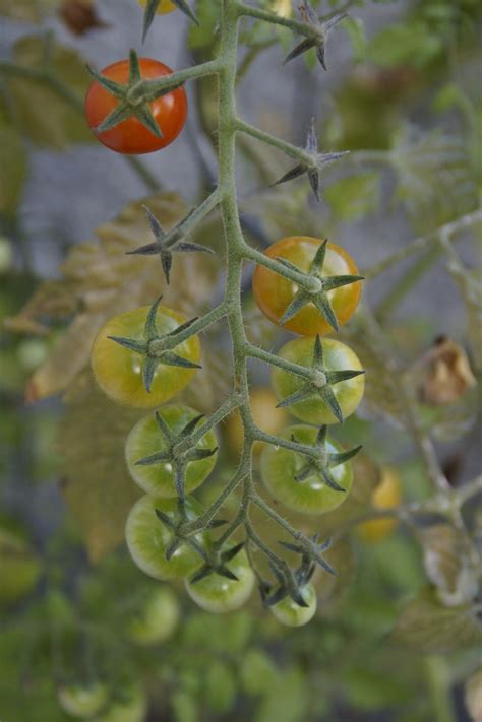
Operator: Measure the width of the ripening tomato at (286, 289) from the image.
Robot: Approx. 26 millimetres
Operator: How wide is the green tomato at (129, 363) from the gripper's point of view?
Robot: Approx. 26 millimetres
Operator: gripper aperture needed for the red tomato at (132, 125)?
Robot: Approx. 24 millimetres
